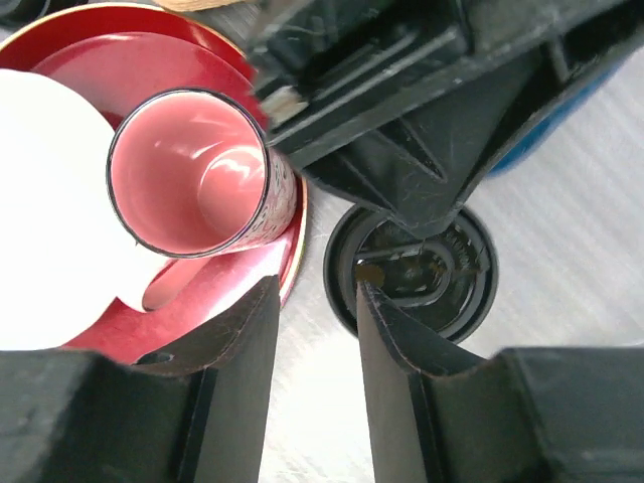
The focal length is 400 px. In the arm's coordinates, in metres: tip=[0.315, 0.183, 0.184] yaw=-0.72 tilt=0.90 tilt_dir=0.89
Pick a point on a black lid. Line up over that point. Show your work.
Black lid: pixel (441, 277)
Spot straight below the gripper: (322, 277)
Error right in the image ≈ 0.058 m
Error up in the image ≈ 0.002 m
Image right, in the arm's axes = (cos(yaw), sin(yaw)) = (cos(-0.72), sin(-0.72)) = (0.752, -0.659)
Image up, in the arm's axes = (-sin(yaw), cos(yaw)) = (0.659, 0.752)
Move = error right × image right + error up × image up = 0.058 × (0.752, -0.659) + 0.002 × (0.659, 0.752) = (0.045, -0.037) m
New position = tip + move = (0.315, 0.183) + (0.045, -0.037) = (0.360, 0.146) m
Length of the move = √(0.045² + (-0.037)²) = 0.058 m
Lined up to begin with (within 0.02 m)? 0.058 ≥ 0.02, so no
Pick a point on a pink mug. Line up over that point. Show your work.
Pink mug: pixel (199, 190)
Spot straight below the gripper: (322, 277)
Error right in the image ≈ -0.104 m
Error up in the image ≈ 0.061 m
Image right, in the arm's axes = (cos(yaw), sin(yaw)) = (cos(-0.72), sin(-0.72)) = (0.752, -0.659)
Image up, in the arm's axes = (-sin(yaw), cos(yaw)) = (0.659, 0.752)
Move = error right × image right + error up × image up = -0.104 × (0.752, -0.659) + 0.061 × (0.659, 0.752) = (-0.038, 0.114) m
New position = tip + move = (0.315, 0.183) + (-0.038, 0.114) = (0.277, 0.297) m
Length of the move = √((-0.038)² + 0.114²) = 0.120 m
Lined up to begin with (within 0.02 m)? 0.120 ≥ 0.02, so no
